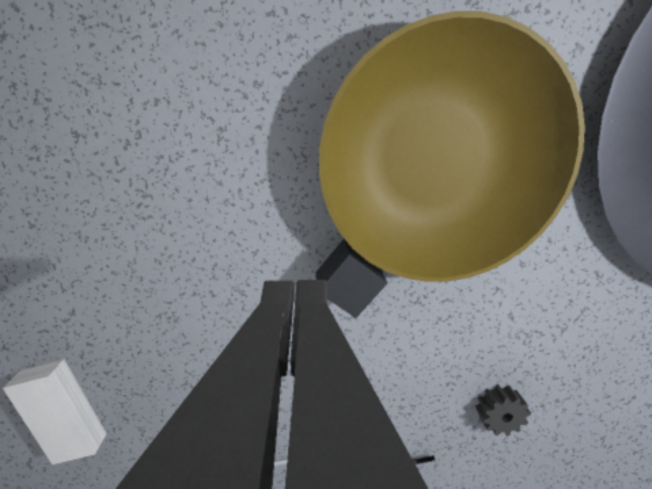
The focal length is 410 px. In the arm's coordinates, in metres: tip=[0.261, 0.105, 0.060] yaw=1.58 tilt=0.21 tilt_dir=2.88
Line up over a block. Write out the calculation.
Block: at (351, 279)
Where the gripper would land: (296, 196)
Error right in the picture: about 0.033 m
Error up in the picture: about -0.046 m
Picture right, in the arm's axes = (cos(yaw), sin(yaw)) = (cos(1.58), sin(1.58)) = (-0.009, 1.000)
Picture up, in the arm's axes = (-sin(yaw), cos(yaw)) = (-1.000, -0.009)
Move = error right * picture right + error up * picture up = 0.033 * (-0.009, 1.000) + (-0.046) * (-1.000, -0.009) = (0.046, 0.033) m
Target = tip + move = (0.261, 0.105) + (0.046, 0.033) = (0.307, 0.138) m
Length of the move = sqrt(0.046^2 + 0.033^2) = 0.057 m
Lined up before the move (within 0.02 m)? 0.057 >= 0.02, so no
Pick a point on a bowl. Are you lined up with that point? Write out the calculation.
Bowl: at (451, 146)
Where the gripper would land: (296, 196)
Error right in the picture: about 0.100 m
Error up in the picture: about 0.031 m
Picture right, in the arm's axes = (cos(yaw), sin(yaw)) = (cos(1.58), sin(1.58)) = (-0.009, 1.000)
Picture up, in the arm's axes = (-sin(yaw), cos(yaw)) = (-1.000, -0.009)
Move = error right * picture right + error up * picture up = 0.100 * (-0.009, 1.000) + 0.031 * (-1.000, -0.009) = (-0.032, 0.100) m
Target = tip + move = (0.261, 0.105) + (-0.032, 0.100) = (0.229, 0.205) m
Length of the move = sqrt((-0.032)^2 + 0.100^2) = 0.105 m
Lined up (within 0.02 m)? 0.105 >= 0.02, so no
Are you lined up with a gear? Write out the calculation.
Gear: at (503, 410)
Where the gripper would land: (296, 196)
Error right in the picture: about 0.154 m
Error up in the picture: about -0.170 m
Picture right, in the arm's axes = (cos(yaw), sin(yaw)) = (cos(1.58), sin(1.58)) = (-0.009, 1.000)
Picture up, in the arm's axes = (-sin(yaw), cos(yaw)) = (-1.000, -0.009)
Move = error right * picture right + error up * picture up = 0.154 * (-0.009, 1.000) + (-0.170) * (-1.000, -0.009) = (0.169, 0.156) m
Target = tip + move = (0.261, 0.105) + (0.169, 0.156) = (0.430, 0.261) m
Length of the move = sqrt(0.169^2 + 0.156^2) = 0.230 m
Lined up (within 0.02 m)? 0.230 >= 0.02, so no
